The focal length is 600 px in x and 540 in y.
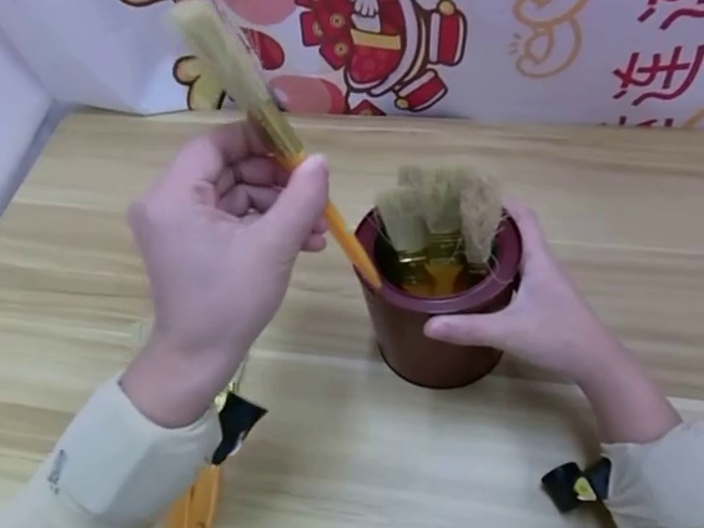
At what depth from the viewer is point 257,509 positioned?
16.30 inches

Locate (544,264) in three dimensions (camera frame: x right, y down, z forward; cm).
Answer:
(11.4, 0.0, 35.1)

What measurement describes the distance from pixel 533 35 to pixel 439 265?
0.266 meters

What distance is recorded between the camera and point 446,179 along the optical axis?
32.7 centimetres

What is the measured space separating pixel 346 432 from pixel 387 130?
34.2 cm

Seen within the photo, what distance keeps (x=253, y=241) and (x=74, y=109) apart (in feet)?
1.830

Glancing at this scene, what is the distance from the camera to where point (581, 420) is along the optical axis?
1.362 ft

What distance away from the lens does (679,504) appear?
29.3 cm

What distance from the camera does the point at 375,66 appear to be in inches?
23.77

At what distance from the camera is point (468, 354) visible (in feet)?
1.400

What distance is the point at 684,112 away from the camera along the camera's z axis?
548 millimetres

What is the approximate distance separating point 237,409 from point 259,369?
13.7cm

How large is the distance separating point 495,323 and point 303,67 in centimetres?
38.2

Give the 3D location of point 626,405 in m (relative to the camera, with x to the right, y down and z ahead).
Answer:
(0.153, 0.088, 0.321)

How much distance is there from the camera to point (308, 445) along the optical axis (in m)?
0.434

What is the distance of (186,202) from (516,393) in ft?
0.977

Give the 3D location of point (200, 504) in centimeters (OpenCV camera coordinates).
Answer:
(-10.9, 19.1, 41.9)

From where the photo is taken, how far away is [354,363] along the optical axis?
0.475 m
